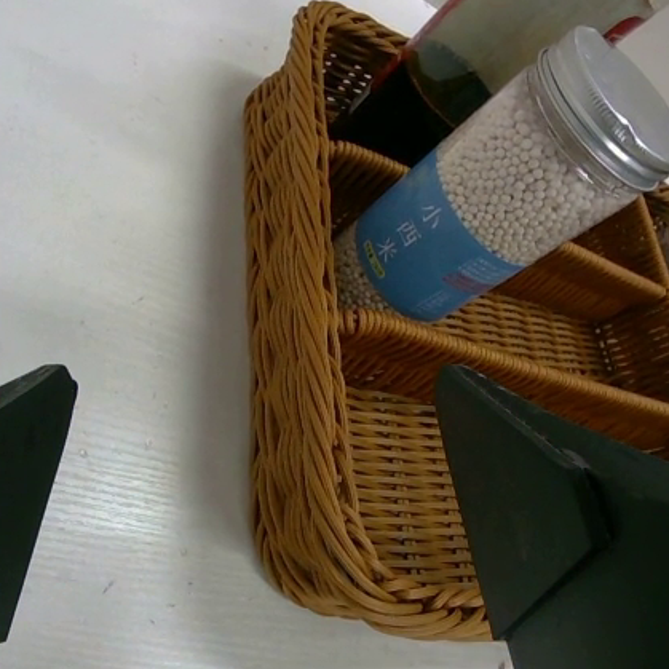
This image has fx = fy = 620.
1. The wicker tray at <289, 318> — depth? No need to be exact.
24 cm
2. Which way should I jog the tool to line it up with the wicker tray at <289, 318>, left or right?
right
